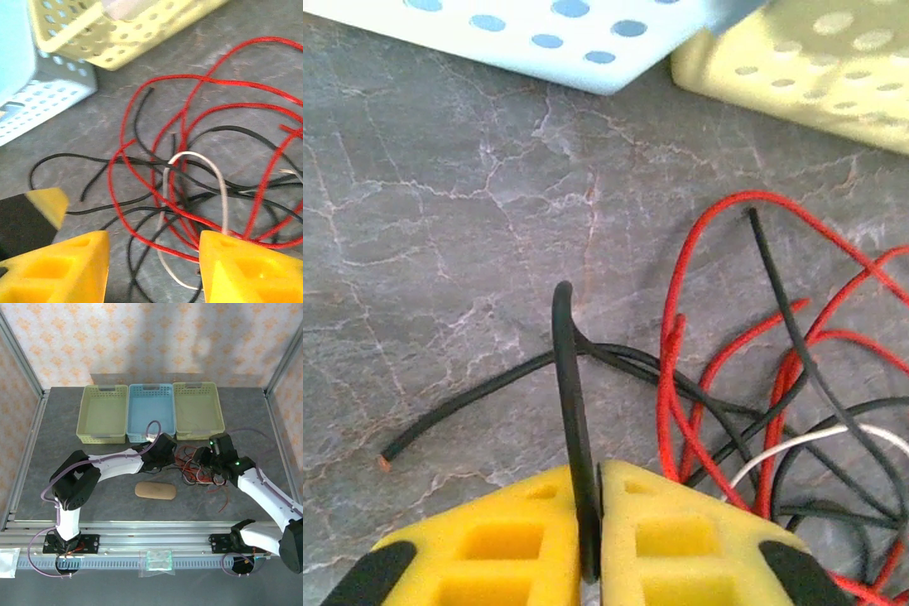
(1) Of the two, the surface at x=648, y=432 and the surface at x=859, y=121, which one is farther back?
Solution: My answer is the surface at x=859, y=121.
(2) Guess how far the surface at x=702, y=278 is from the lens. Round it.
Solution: The surface at x=702, y=278 sits about 17 cm away.
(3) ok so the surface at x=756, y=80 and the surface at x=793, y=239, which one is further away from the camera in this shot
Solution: Looks like the surface at x=793, y=239.
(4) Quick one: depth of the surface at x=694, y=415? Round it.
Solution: I'd say 16 cm.
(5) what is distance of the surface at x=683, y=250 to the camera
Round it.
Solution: Around 16 cm.
